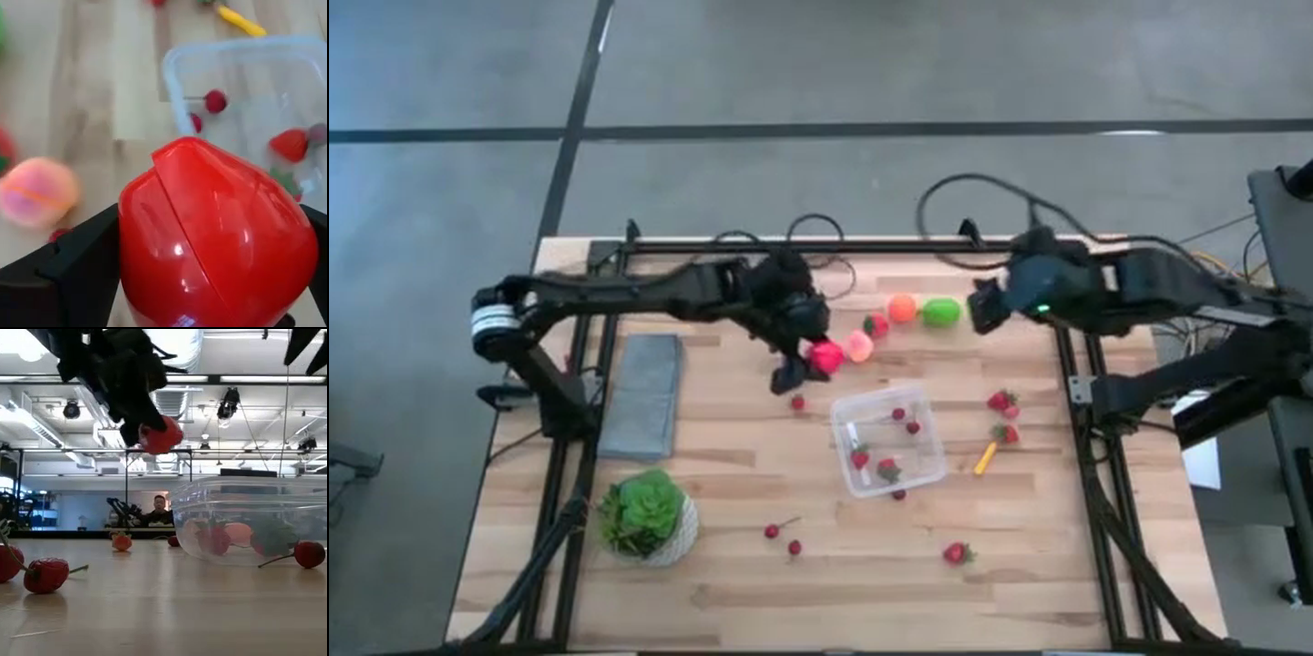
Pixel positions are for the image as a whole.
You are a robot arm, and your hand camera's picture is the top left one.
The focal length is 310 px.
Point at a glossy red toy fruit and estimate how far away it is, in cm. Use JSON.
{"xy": [218, 237], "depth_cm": 7.8}
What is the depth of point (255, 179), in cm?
8.9
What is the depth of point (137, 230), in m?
0.084
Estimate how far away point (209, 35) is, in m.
0.362
